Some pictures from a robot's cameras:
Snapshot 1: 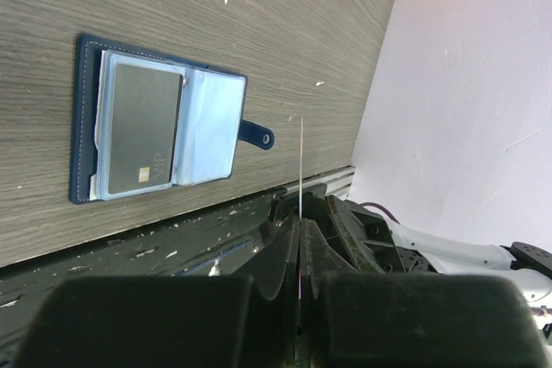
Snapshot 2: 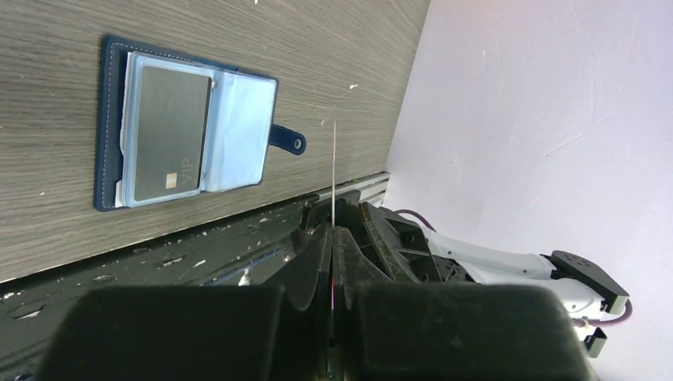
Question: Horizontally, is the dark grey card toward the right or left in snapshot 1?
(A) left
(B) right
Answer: A

